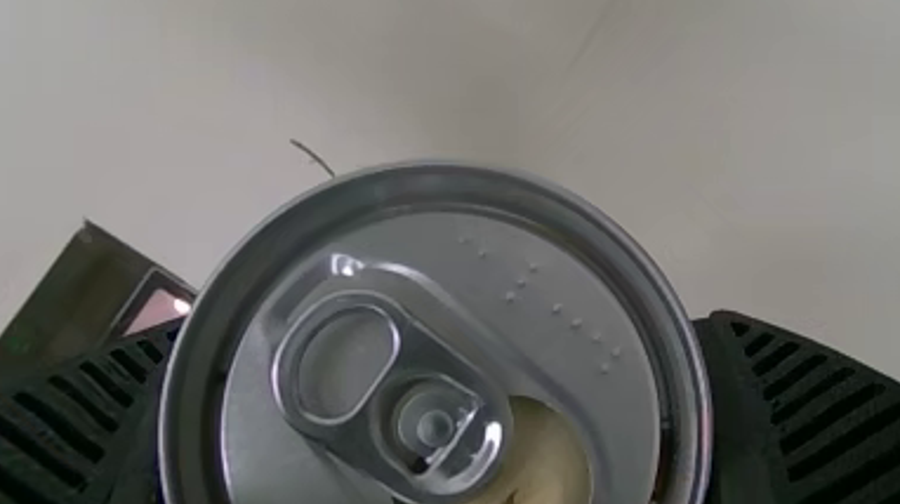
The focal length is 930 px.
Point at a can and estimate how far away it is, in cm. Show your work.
Pixel: (434, 422)
Opposite edges: (161, 439), (710, 439)
Size in pixels = 710 - 161 = 549 px
True size ~ 5.4 cm
Distance from the camera = focal length * true size / size in pixels = 930 * 5.4 / 549 = 9.1 cm
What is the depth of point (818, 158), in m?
0.30
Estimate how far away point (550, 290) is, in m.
0.10
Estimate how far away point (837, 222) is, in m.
0.30
